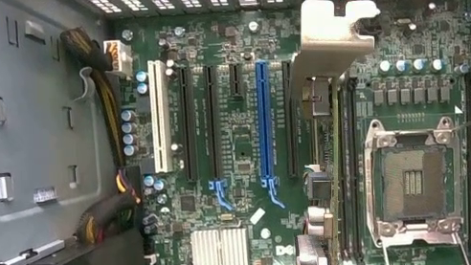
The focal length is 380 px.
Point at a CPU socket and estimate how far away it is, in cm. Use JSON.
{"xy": [412, 166], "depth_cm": 30.0}
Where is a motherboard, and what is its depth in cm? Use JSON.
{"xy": [231, 155], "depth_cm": 30.2}
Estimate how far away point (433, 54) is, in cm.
29.6
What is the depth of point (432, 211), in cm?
30.2
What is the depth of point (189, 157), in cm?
29.7
